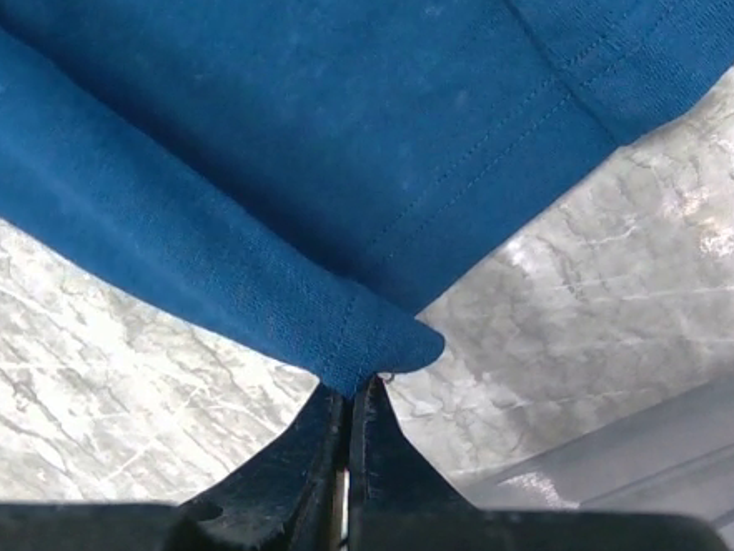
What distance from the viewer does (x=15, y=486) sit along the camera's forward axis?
256 millimetres

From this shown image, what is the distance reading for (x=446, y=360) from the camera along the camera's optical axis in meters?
0.202

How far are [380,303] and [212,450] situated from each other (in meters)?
0.102

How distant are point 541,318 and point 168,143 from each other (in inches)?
4.60

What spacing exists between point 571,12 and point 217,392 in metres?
0.156

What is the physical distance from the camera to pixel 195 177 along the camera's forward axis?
178 millimetres

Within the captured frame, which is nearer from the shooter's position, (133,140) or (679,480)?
(133,140)

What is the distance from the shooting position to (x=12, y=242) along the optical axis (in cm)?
20.7

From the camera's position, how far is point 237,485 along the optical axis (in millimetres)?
84

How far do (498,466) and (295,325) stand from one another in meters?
0.098

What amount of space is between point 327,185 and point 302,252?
0.84 inches

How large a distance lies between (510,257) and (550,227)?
14mm

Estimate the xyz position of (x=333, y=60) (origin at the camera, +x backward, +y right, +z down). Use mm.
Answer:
(-167, -8, -54)

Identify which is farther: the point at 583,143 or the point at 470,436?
the point at 470,436

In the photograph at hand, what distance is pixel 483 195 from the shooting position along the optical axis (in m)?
0.175

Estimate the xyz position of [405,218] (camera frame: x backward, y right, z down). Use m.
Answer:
(-0.181, 0.011, -0.015)

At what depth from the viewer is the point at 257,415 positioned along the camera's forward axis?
222 mm

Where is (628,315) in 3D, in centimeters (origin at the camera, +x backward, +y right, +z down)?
(-18.7, 7.5, 1.2)

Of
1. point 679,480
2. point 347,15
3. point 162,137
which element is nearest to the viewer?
point 347,15

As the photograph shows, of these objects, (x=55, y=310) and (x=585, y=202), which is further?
(x=55, y=310)

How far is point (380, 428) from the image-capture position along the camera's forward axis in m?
0.107

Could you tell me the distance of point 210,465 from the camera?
0.774 feet

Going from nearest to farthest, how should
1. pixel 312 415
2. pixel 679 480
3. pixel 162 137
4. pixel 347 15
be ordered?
pixel 312 415, pixel 347 15, pixel 162 137, pixel 679 480
